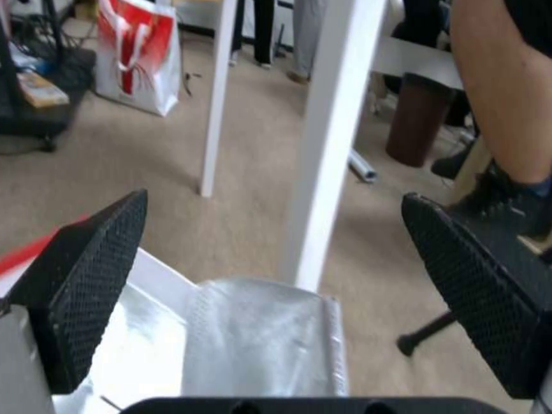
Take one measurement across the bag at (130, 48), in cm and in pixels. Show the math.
Actual size ≈ 30.0 cm
Edges: (97, 47), (179, 50)
Size in pixels = √((179 − 97)² + (50 − 47)²) = 82 px
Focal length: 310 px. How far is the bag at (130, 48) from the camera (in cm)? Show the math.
Depth = focal length × actual size ÷ size in pixels = 310 × 30.0 ÷ 82 = 113.4 cm
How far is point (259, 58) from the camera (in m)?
2.216
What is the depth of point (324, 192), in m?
0.247
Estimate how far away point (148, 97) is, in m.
1.181
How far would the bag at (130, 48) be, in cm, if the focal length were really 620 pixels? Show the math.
Depth = focal length × actual size ÷ size in pixels = 620 × 30.0 ÷ 82 = 226.8 cm
